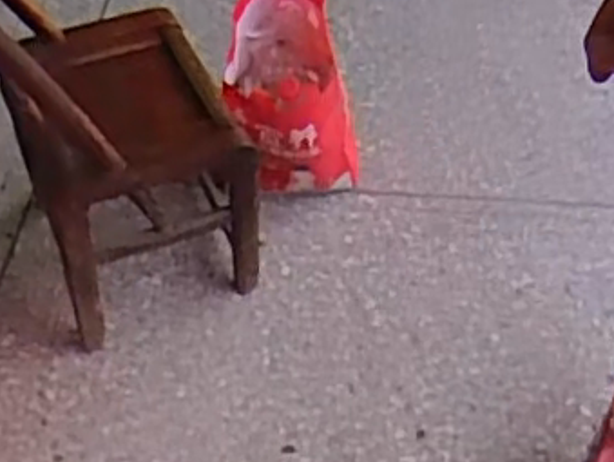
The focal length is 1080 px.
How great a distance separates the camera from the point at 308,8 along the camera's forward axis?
1688 millimetres

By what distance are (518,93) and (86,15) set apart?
3.003 ft

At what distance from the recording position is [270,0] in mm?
1650

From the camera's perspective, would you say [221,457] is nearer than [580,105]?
Yes

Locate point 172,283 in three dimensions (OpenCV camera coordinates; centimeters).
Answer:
(-20.6, 8.0, 167.2)

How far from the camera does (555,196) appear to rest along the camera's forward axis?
5.982ft

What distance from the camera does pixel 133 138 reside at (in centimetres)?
148.8

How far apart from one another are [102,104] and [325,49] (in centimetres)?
42.9

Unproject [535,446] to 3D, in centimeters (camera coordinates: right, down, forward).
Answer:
(30.8, 29.0, 148.4)

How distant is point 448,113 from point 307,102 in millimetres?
441

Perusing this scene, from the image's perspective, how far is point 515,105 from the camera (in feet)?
6.490

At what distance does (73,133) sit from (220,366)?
0.411m

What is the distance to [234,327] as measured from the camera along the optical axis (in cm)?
162.9

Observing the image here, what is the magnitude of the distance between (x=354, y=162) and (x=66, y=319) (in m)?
0.562

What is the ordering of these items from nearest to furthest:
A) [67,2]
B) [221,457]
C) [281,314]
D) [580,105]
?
[221,457] → [281,314] → [580,105] → [67,2]

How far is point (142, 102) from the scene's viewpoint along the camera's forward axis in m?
1.505

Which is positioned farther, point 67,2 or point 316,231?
point 67,2

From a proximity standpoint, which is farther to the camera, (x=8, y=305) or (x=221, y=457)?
(x=8, y=305)

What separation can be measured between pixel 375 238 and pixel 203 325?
314 mm

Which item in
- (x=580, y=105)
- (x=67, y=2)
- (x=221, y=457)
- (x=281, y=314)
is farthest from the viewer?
(x=67, y=2)

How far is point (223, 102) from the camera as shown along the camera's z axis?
1.567 metres

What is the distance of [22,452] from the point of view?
1481 millimetres

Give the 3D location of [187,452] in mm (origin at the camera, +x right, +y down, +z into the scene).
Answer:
(-162, 298, 1484)
